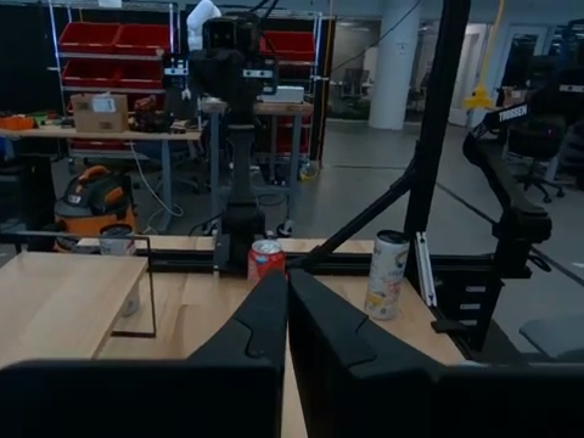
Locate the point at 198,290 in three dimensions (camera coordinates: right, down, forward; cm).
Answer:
(-18.6, 14.2, 77.1)

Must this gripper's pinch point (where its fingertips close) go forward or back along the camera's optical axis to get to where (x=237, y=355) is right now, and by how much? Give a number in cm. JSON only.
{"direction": "back", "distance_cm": 5.0}

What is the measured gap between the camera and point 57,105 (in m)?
3.745

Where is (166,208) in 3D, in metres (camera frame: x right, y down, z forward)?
(-0.993, -0.081, 3.028)

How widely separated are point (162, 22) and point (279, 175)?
1988 millimetres

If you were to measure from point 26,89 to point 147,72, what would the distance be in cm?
130.6

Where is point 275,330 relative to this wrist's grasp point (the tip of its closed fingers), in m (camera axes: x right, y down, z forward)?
(-0.003, -0.001, -0.041)

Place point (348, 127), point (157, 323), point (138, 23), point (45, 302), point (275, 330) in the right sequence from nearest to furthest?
point (275, 330)
point (45, 302)
point (157, 323)
point (138, 23)
point (348, 127)

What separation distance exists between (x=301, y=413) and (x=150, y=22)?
4.256 meters

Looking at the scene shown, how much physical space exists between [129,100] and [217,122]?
1.149m

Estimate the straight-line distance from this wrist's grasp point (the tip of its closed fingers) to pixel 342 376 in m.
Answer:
0.048

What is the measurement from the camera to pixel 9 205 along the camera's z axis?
2639 mm

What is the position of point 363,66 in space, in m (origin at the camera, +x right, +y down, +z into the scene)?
(0.958, -2.085, 5.492)

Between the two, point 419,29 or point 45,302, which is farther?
point 419,29

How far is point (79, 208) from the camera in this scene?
220.0cm

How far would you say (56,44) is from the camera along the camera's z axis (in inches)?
131.22

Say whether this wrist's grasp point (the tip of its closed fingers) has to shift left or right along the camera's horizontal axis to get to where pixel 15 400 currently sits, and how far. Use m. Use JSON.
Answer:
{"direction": "left", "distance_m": 0.026}

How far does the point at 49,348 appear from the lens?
38.1cm

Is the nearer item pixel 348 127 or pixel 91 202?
pixel 91 202

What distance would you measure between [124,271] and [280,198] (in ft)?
10.222

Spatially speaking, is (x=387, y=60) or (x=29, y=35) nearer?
(x=29, y=35)

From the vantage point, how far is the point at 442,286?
0.892 meters

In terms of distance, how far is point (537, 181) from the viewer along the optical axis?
14.896ft

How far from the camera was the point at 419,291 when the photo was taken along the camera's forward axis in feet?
2.743

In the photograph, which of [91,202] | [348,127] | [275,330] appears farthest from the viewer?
[348,127]

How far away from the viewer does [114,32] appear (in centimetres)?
345.6

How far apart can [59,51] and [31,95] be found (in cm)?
70.1
